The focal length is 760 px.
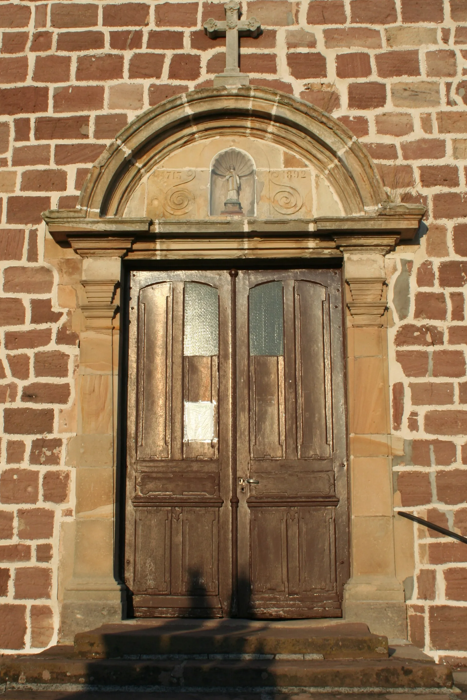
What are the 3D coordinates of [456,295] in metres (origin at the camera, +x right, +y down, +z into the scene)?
(1.46, -0.36, 5.01)

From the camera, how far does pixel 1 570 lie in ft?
15.7

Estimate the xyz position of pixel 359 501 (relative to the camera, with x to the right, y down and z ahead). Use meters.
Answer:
(0.78, 0.94, 4.75)

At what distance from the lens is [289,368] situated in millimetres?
5101

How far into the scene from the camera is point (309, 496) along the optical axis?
4934 millimetres

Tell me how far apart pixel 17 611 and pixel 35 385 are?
1.41m

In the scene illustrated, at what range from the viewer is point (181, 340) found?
515 cm

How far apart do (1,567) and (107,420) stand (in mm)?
1132

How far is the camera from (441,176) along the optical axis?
16.9 feet

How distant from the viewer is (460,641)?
15.2 feet

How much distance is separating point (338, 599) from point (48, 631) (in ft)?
5.94

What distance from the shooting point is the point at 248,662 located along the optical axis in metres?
4.11

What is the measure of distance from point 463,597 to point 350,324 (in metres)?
1.82

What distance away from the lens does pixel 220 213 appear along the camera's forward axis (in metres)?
5.22

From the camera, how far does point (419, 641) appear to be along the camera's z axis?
15.2 ft

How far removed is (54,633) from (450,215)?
369cm

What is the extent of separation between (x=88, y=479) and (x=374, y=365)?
1952 mm

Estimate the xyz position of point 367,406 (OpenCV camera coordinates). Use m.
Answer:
(0.85, 0.36, 4.85)
